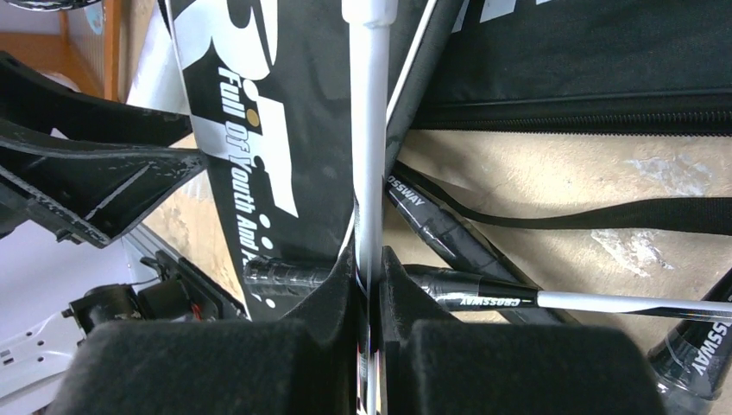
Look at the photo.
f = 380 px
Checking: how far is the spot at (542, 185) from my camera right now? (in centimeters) 20.0
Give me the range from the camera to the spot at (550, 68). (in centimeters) 17.1
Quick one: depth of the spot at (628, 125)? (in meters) 0.160
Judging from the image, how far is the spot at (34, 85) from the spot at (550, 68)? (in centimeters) 30.6
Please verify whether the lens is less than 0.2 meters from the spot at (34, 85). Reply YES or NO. NO
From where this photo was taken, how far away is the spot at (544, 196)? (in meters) 0.201
